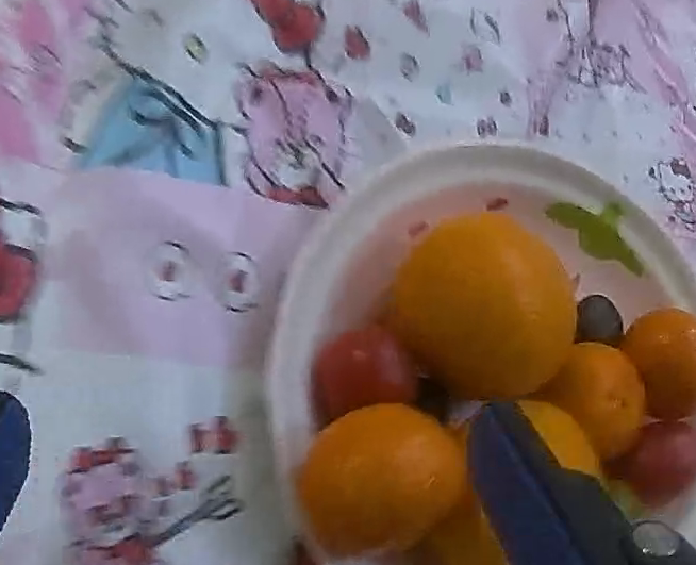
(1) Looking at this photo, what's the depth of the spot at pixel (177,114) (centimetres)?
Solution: about 21.5 cm
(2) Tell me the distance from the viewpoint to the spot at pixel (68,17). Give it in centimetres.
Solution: about 21.4 cm
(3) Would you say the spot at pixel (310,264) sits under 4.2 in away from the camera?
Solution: no
